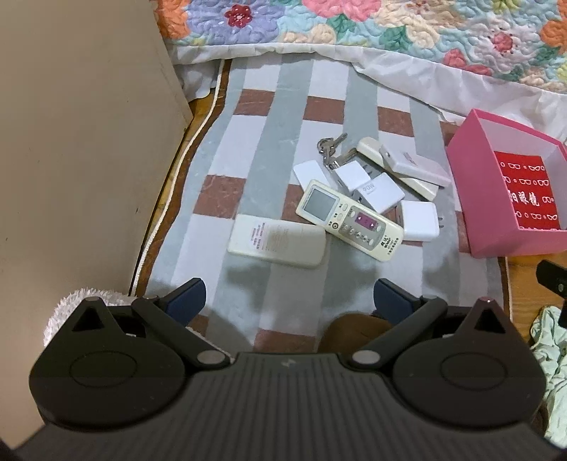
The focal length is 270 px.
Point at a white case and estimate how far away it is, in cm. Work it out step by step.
Pixel: (276, 240)
Opposite edges: (231, 233), (324, 248)
Apparent span = sqrt((324 - 231)**2 + (248 - 233)**2) = 94 px
Actual span ~ 12.2 cm
Depth = focal length * actual span / apparent span = 270 * 12.2 / 94 = 35.0 cm
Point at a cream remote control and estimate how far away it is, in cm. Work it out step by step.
Pixel: (359, 226)
Opposite edges: (303, 195), (397, 247)
Apparent span = sqrt((397 - 303)**2 + (247 - 195)**2) = 107 px
Actual span ~ 14.1 cm
Depth = focal length * actual span / apparent span = 270 * 14.1 / 107 = 35.6 cm
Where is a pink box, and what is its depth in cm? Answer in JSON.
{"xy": [495, 232], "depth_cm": 27.1}
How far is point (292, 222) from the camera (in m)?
0.35
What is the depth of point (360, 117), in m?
0.45
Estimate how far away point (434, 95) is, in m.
0.42
